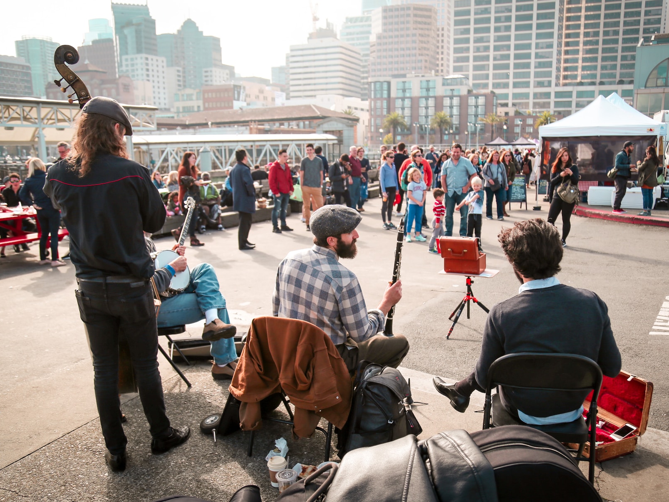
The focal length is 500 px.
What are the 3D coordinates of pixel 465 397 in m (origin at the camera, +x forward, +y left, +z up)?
(2.73, -0.72, -0.80)

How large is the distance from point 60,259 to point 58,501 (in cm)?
741

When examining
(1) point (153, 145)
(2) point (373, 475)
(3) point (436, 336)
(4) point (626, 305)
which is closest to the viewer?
(2) point (373, 475)

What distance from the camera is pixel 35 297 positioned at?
6919 mm

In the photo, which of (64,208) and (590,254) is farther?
(590,254)

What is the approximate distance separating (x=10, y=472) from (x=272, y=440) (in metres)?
1.57

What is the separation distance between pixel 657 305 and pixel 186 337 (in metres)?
5.70

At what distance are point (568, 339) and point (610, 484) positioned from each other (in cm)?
116

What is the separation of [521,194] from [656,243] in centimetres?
647

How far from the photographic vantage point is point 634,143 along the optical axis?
17.6 metres

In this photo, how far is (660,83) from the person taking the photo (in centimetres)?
5446

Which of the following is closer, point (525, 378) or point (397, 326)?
point (525, 378)

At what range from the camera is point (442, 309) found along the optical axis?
20.3 ft

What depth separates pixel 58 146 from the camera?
7.64 meters

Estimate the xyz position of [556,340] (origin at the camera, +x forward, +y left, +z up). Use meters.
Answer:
(2.31, -1.03, -0.41)

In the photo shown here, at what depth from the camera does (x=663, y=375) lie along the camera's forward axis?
4.26 m

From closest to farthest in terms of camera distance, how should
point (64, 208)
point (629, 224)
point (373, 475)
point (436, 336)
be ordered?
point (373, 475) < point (64, 208) < point (436, 336) < point (629, 224)

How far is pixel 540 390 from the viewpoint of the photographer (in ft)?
7.64

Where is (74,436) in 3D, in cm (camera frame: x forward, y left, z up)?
(342, 177, -126)

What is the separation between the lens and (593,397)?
2.31m

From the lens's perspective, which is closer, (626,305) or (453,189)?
(626,305)

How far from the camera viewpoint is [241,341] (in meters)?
3.89

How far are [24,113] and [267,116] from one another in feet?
165
